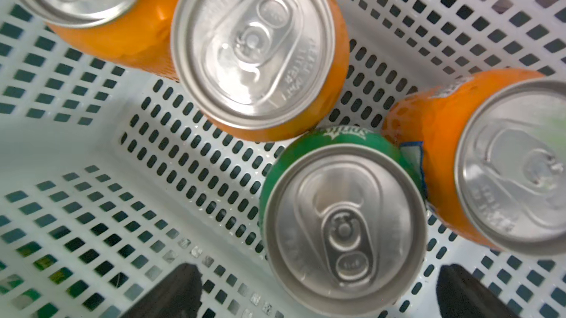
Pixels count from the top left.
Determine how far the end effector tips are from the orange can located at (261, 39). Roughly 3.3 in
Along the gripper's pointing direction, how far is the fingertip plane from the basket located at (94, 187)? Roughly 3.2 in
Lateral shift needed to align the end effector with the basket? 6.0 in left
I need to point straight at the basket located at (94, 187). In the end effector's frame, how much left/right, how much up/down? 6.0 in left / 0.9 in down
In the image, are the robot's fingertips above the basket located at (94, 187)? No
